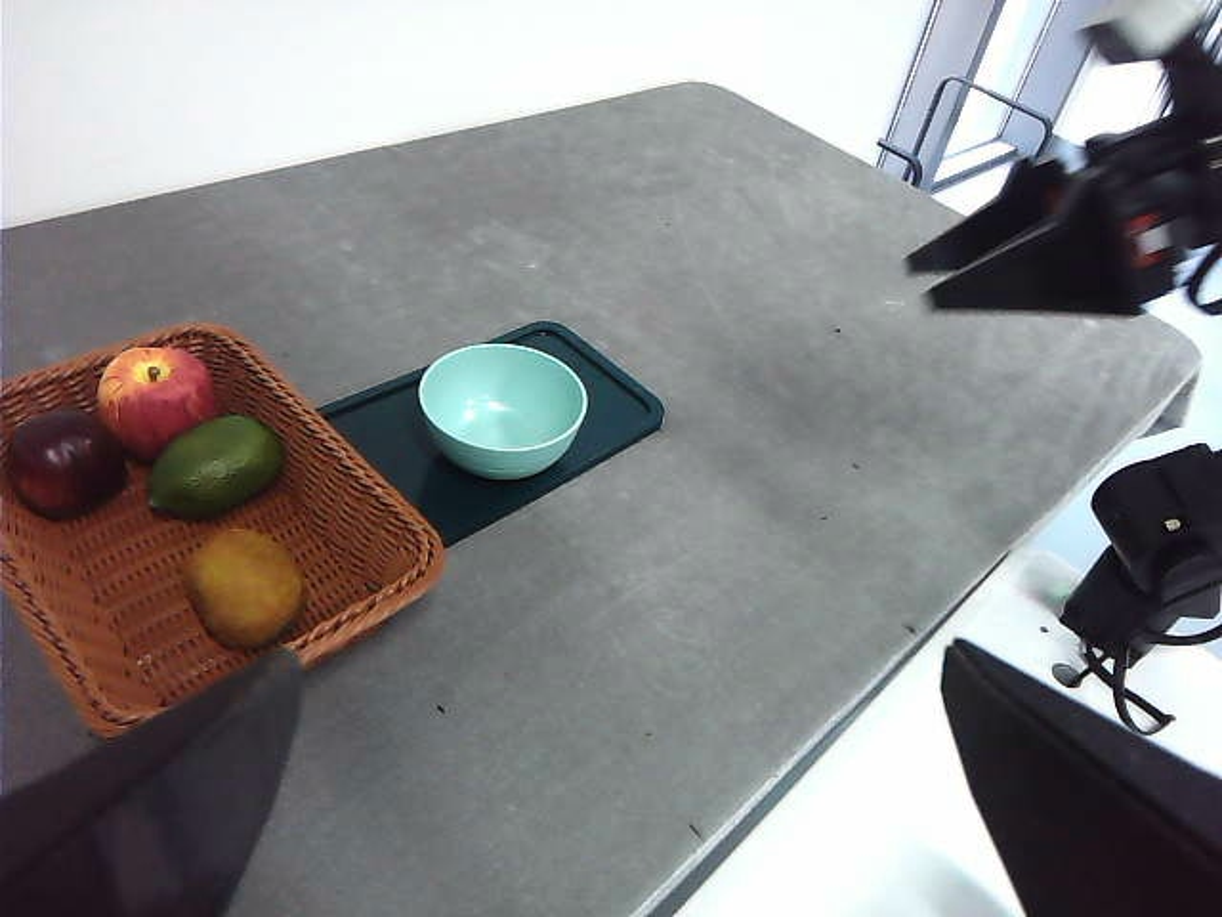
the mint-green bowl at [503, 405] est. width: 11.7 cm
